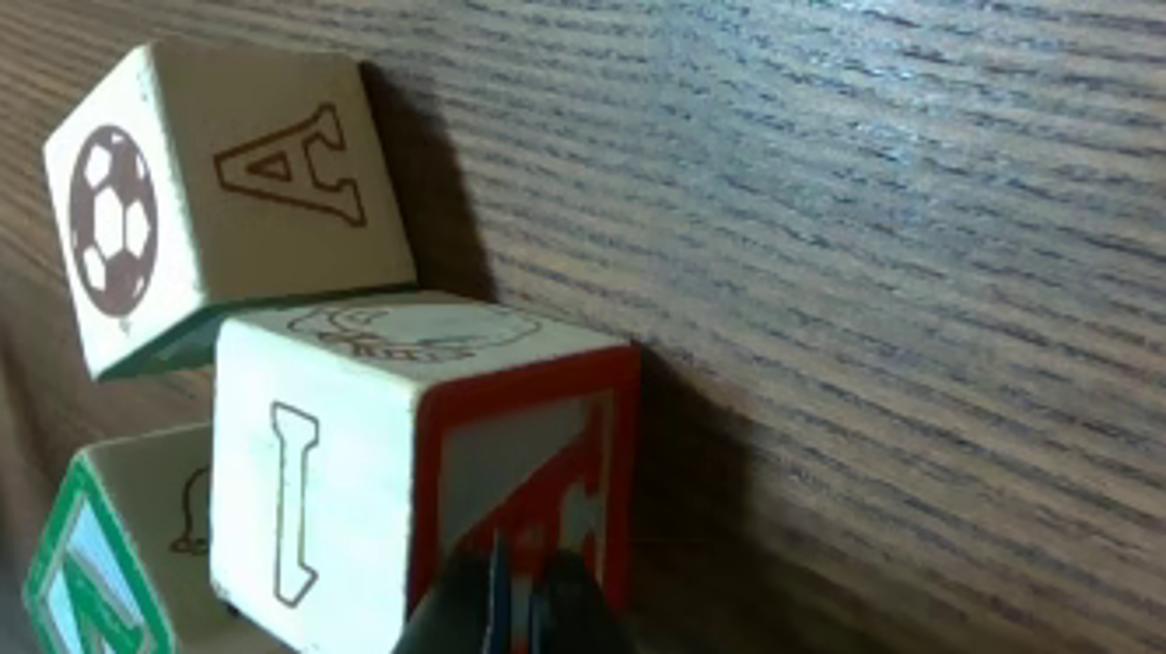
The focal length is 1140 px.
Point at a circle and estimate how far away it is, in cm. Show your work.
Pixel: (113, 187)
Edges: (113, 127), (113, 316)
Apparent size = 316 - 127 = 189 px
Physical size ≈ 2.1 cm
Depth = focal length × physical size / apparent size = 1140 × 2.1 / 189 = 12.7 cm
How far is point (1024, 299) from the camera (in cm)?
8.7
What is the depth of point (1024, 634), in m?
0.087
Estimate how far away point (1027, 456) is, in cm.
8.7
